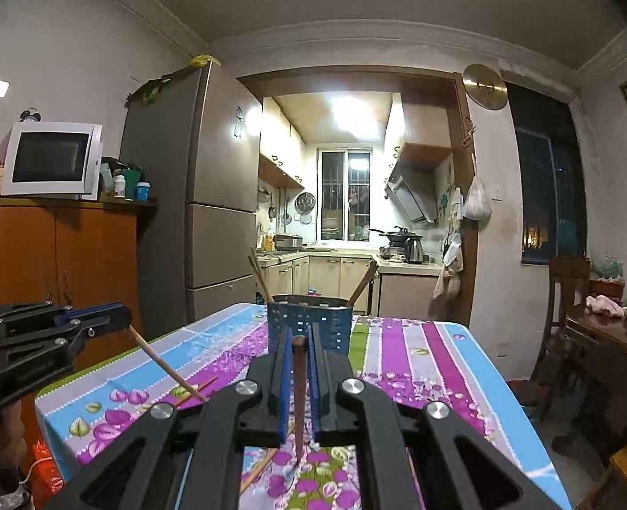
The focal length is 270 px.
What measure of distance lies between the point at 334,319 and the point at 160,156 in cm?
110.4

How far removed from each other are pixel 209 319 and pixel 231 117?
0.980 metres

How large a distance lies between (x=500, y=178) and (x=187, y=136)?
1.730 m

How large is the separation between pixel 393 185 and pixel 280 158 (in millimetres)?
1239

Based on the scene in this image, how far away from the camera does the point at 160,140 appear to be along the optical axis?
1049 millimetres

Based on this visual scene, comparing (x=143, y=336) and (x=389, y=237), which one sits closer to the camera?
(x=143, y=336)

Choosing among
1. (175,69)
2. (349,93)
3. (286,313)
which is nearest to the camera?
(286,313)

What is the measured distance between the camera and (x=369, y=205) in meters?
3.745

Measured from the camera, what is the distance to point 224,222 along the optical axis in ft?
4.007

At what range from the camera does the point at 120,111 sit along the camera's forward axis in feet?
3.569

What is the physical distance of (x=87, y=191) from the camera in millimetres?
620

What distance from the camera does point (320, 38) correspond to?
1486mm

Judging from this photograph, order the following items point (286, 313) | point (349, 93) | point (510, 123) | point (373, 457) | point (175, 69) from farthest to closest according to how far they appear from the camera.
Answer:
point (349, 93), point (175, 69), point (510, 123), point (286, 313), point (373, 457)

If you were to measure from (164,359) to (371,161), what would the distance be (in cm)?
370.7

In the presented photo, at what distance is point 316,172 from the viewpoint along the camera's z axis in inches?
148.15

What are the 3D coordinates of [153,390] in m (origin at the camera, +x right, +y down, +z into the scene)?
(-0.263, 0.223, 0.354)

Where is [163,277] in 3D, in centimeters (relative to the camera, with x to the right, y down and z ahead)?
(-65.1, 9.1, 105.9)

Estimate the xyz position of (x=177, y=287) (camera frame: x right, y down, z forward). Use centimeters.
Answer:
(-57.0, 13.5, 104.4)

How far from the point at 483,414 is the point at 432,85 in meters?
1.933

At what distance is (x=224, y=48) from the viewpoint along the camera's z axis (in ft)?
5.281

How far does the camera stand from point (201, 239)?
3.507 ft

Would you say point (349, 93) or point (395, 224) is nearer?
point (349, 93)

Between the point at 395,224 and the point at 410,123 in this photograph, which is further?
the point at 395,224
